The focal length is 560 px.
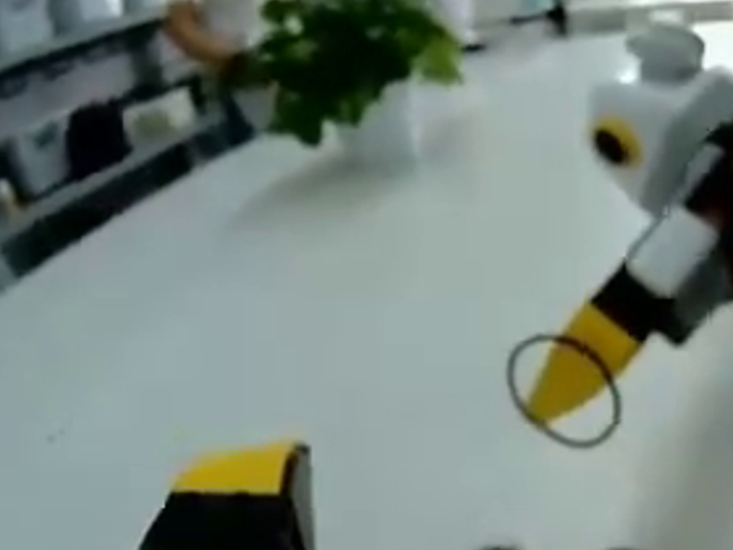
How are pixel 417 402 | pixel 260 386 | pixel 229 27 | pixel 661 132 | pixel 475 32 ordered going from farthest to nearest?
pixel 475 32, pixel 229 27, pixel 260 386, pixel 417 402, pixel 661 132

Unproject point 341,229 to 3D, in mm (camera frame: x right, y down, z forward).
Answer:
(-32, -56, 701)

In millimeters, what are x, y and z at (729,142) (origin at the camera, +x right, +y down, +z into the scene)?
(150, -54, 192)

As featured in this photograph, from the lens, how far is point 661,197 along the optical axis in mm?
239

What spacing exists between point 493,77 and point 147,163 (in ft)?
6.552

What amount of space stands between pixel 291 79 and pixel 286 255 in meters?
0.287

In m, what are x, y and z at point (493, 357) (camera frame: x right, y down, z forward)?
(0.090, 0.061, 0.397)

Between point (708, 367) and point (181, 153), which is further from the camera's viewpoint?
point (181, 153)

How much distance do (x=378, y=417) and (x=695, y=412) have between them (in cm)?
20.8

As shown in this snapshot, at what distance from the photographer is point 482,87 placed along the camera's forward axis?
1251mm

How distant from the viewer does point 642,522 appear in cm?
23.9

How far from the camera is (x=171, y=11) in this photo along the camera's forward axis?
1.377 meters

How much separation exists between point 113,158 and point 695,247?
2321 mm

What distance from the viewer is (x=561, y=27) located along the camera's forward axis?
6.004 ft

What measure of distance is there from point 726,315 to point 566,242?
0.193m

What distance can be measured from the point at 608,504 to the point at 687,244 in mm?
156

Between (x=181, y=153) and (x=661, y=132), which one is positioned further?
(x=181, y=153)

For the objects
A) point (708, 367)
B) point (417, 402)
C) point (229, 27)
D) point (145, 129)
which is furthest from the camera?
point (145, 129)

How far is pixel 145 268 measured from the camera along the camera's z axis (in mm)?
787

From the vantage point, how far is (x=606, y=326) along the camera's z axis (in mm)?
189

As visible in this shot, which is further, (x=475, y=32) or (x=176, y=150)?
(x=176, y=150)

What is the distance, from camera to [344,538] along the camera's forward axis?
0.299 metres

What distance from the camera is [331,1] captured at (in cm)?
78.7
